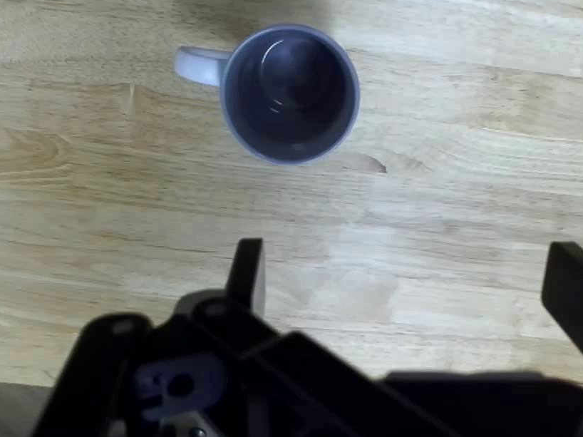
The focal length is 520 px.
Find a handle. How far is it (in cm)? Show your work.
Position in the image: (200, 63)
Endpoints: (175, 61), (224, 69)
Size in pixels = √((224 - 175)² + (69 - 61)²) = 50 px
Real size ≈ 3.3 cm
Distance = focal length · real size / size in pixels = 520 · 3.3 / 50 = 34.3 cm
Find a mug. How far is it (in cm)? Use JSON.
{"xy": [286, 78], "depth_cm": 43.3}
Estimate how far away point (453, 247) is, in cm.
49.1
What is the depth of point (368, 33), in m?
0.423
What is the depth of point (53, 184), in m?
0.468
